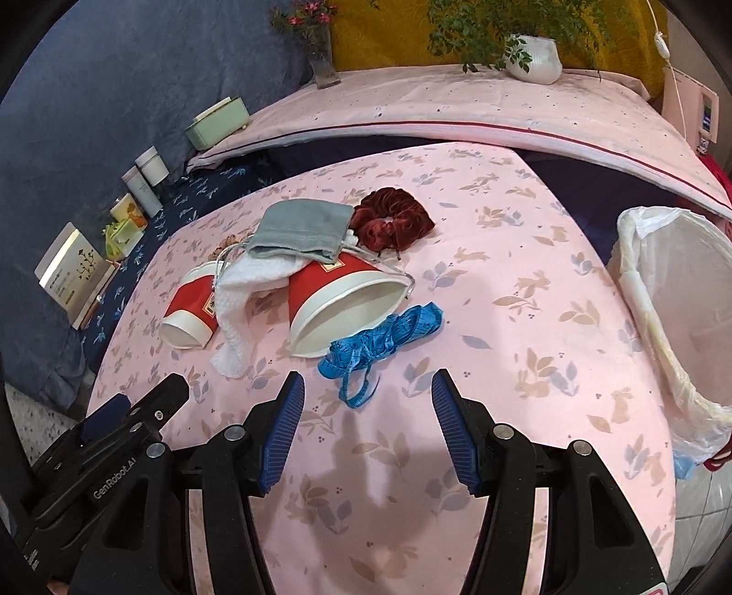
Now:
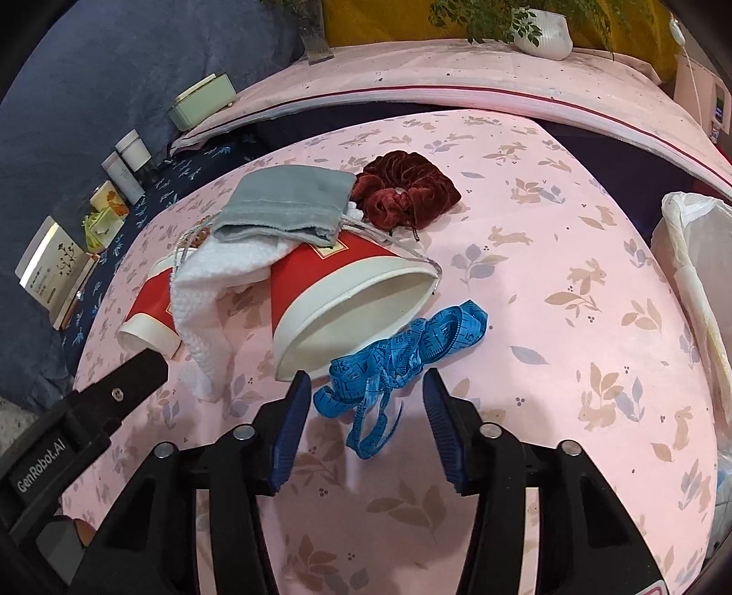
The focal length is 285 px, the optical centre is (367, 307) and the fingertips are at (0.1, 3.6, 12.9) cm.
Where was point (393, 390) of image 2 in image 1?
[373, 364]
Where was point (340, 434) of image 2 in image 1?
[336, 396]
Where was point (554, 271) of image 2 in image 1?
[504, 281]
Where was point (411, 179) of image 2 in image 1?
[396, 211]
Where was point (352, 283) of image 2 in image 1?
[346, 288]
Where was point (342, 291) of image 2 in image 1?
[339, 293]
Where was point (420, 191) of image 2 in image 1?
[401, 221]
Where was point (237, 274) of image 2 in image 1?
[266, 281]
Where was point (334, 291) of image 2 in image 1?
[333, 293]
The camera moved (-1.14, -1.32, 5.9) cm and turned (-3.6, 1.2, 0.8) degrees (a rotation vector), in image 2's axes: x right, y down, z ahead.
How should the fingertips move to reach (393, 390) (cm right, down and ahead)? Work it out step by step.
Same point in image 1: (373, 364)
Lens distortion: small
Corrected for the turn = (373, 364) rotated by (3.6, -1.2, -0.8) degrees = (368, 346)
Shift in y = 346 - 390 = -44 px
Pixels from centre = 346 - 307 = 39 px
Depth = (focal length * move down - pixels from centre * move ahead) / shift = (285 * (-1.32) - 39 * 5.9) / (-44) = (-376.2 - 230.1) / (-44) = -606.3 / (-44) = 13.8 cm
Right of the camera ≈ 1.3 cm
Down from the camera ≈ 4.2 cm
Offset = (right, down, depth) - fingertips = (1.3, 4.2, 13.8) - (0.1, 3.6, 12.9) = (1.2, 0.6, 0.9) cm
Between the fingers? maybe
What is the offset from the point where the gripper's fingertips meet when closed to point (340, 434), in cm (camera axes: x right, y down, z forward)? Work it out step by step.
Same point in image 1: (336, 396)
Lens distortion: small
Corrected for the turn = (336, 396) rotated by (3.6, -1.2, -0.8) degrees = (332, 377)
Shift in y = 377 - 434 = -57 px
Pixels from centre = 377 - 307 = 70 px
Depth = (focal length * move down - pixels from centre * move ahead) / shift = (285 * (-1.32) - 70 * 5.9) / (-57) = (-376.2 - 413) / (-57) = -789.2 / (-57) = 13.8 cm
Right of the camera ≈ -1.4 cm
Down from the camera ≈ 6.6 cm
Offset = (right, down, depth) - fingertips = (-1.4, 6.6, 13.8) - (0.1, 3.6, 12.9) = (-1.5, 3.0, 0.9) cm
Between the fingers? no
